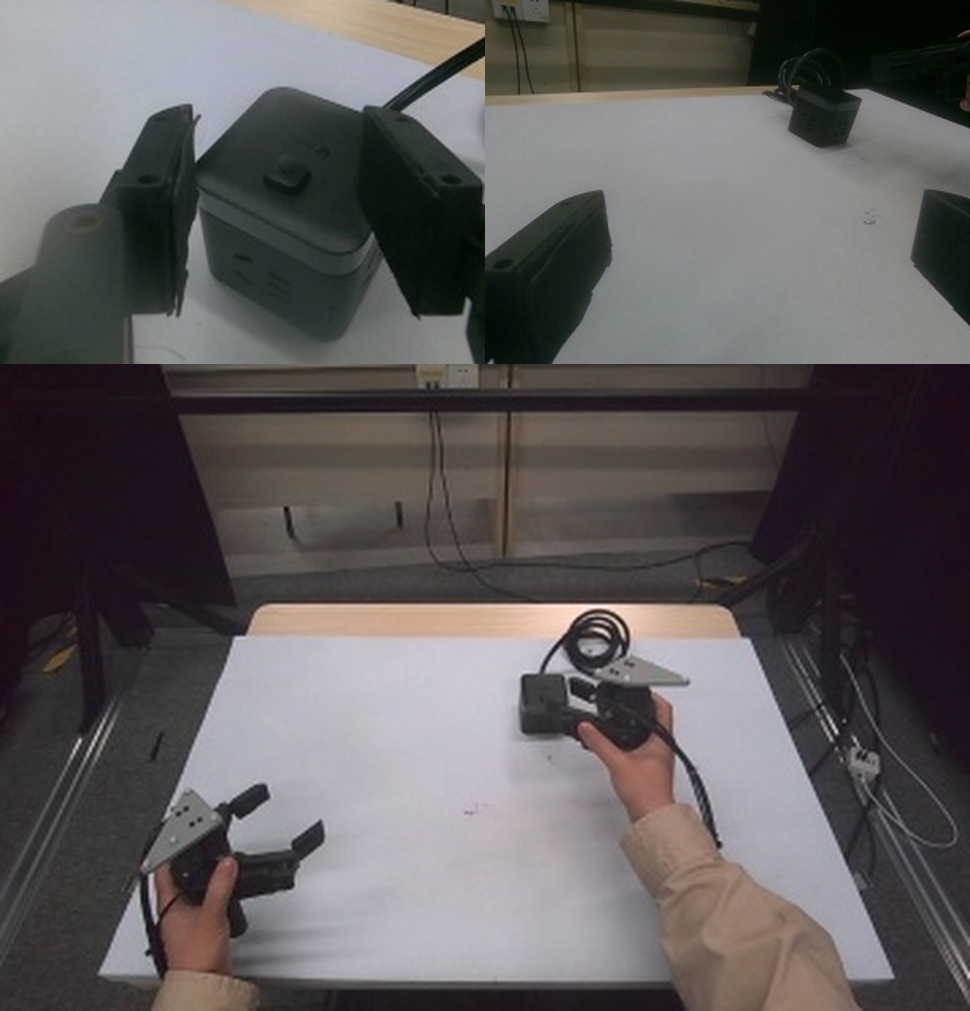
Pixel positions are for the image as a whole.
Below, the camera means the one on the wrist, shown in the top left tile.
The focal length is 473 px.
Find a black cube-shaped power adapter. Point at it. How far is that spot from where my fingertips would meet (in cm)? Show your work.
Where the fingertips would meet: at (272, 142), depth ≈ 11.2 cm
Black cube-shaped power adapter: at (286, 204), depth ≈ 14.1 cm
Forward = object depth - fingertip depth = 14.1 - 11.2 = 2.9 cm
Right of the fingertips ≈ 0.7 cm
Down from the fingertips ≈ 2.0 cm
Straight-line distance = √(forward² + right² + down²) = √(2.9² + 0.7² + 2.0²) = 3.6 cm
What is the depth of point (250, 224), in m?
0.14
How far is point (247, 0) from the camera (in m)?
0.40
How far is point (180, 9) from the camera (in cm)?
35.0
